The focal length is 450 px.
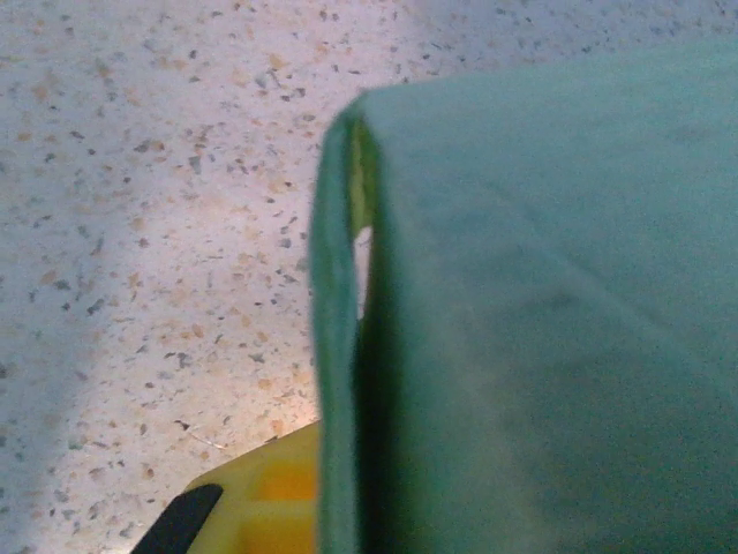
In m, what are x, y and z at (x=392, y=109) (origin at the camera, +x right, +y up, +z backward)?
(0.006, 0.046, -0.123)

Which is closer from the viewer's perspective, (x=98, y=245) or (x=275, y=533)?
(x=275, y=533)

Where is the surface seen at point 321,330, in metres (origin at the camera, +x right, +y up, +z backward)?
(-0.012, -0.014, -0.116)

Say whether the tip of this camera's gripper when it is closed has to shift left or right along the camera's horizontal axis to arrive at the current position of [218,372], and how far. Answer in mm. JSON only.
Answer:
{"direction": "left", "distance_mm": 38}

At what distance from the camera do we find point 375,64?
0.12 metres

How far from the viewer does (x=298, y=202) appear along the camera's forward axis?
11.6 centimetres

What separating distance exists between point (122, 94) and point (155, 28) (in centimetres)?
1.8

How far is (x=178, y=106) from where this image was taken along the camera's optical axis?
0.11m

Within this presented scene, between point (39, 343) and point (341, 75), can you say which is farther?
point (341, 75)

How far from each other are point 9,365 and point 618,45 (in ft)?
0.66

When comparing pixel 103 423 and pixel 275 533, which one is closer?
pixel 275 533

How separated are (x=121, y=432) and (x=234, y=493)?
0.181 ft

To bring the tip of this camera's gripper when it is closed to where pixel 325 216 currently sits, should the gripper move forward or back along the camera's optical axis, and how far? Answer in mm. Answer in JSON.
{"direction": "forward", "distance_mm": 24}

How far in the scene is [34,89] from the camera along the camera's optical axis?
99 millimetres

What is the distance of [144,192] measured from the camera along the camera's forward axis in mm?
105

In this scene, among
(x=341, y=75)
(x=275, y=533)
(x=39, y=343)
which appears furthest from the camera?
(x=341, y=75)

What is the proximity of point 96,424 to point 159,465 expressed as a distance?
0.02 m

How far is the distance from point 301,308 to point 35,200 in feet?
0.21

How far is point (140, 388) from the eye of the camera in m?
0.10

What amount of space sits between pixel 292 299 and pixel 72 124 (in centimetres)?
6.4

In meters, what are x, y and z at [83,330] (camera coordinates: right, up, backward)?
(-0.064, -0.012, -0.100)

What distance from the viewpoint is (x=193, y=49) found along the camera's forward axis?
11.0 centimetres

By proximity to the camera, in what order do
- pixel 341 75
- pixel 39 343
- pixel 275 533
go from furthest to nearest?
1. pixel 341 75
2. pixel 39 343
3. pixel 275 533

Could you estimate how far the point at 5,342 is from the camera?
0.10m

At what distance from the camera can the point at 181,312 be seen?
4.19 inches

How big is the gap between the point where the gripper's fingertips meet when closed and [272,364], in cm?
3.4

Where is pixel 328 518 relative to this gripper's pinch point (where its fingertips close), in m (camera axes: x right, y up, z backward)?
(-0.007, 0.003, 0.035)
